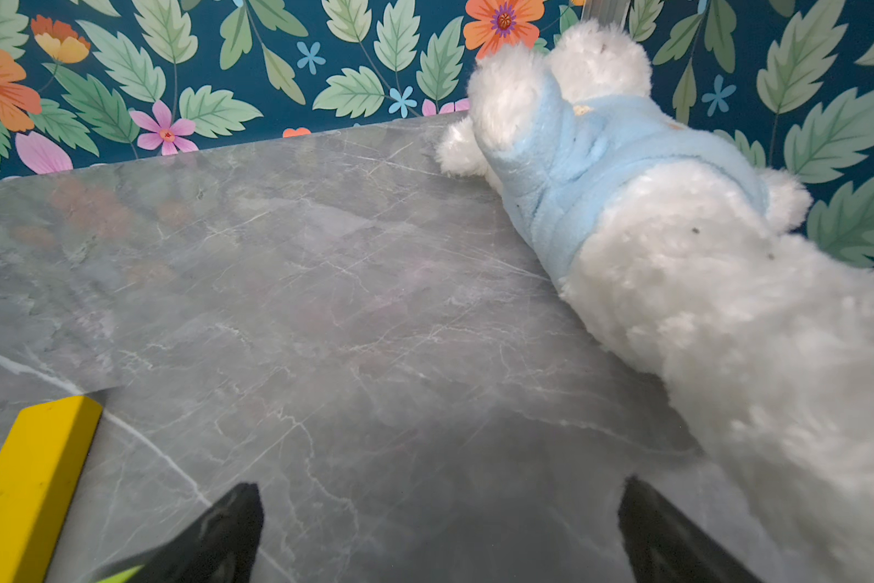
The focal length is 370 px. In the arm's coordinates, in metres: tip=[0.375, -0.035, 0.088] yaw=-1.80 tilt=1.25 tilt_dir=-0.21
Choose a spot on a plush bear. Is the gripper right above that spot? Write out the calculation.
Plush bear: at (788, 345)
Where the gripper would land: (437, 571)
Error right in the image ≈ 0.098 m
Error up in the image ≈ 0.030 m
Image right, in the arm's axes = (cos(yaw), sin(yaw)) = (cos(-1.80), sin(-1.80)) = (-0.227, -0.974)
Image up, in the arm's axes = (-sin(yaw), cos(yaw)) = (0.974, -0.227)
Move = error right * image right + error up * image up = 0.098 * (-0.227, -0.974) + 0.030 * (0.974, -0.227) = (0.007, -0.102) m
New position = tip + move = (0.375, -0.035) + (0.007, -0.102) = (0.382, -0.137) m
Length of the move = sqrt(0.007^2 + (-0.102)^2) = 0.102 m
Lined up (within 0.02 m)? 0.102 >= 0.02, so no
